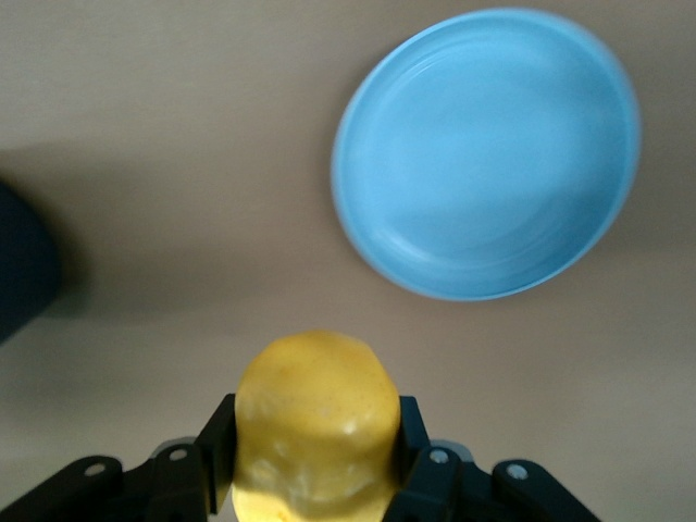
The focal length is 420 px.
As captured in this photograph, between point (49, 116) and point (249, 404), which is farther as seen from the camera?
point (49, 116)

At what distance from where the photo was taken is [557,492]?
98 mm

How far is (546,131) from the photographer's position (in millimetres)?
285

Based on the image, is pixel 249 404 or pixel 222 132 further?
pixel 222 132

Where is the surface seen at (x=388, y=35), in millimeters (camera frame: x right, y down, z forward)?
(25, -150, 275)

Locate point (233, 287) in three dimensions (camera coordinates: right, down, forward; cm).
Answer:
(-10.5, 2.2, 37.7)

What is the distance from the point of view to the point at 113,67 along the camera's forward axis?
300mm

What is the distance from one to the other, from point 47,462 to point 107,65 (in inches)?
19.38

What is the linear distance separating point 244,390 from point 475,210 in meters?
0.231

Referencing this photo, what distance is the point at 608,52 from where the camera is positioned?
269mm

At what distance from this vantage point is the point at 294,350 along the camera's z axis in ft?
0.470

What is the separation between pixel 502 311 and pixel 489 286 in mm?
44

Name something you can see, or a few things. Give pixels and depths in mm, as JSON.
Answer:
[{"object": "potato", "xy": [317, 418], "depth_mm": 123}]

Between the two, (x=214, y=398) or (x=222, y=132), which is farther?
(x=214, y=398)

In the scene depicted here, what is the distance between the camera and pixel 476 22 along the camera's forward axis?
0.251 m

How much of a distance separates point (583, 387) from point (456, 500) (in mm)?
360

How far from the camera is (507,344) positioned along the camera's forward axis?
1.245ft

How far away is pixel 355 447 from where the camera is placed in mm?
122
